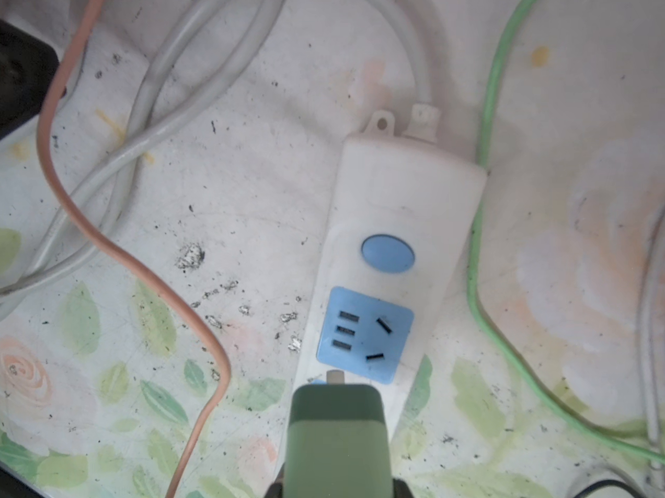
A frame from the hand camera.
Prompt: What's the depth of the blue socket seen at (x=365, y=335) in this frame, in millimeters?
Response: It's about 145 mm away.

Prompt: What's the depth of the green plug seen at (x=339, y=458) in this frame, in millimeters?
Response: It's about 85 mm away.

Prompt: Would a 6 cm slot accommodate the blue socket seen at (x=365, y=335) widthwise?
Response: Yes

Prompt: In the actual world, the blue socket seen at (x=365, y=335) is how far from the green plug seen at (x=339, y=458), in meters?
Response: About 0.06 m.

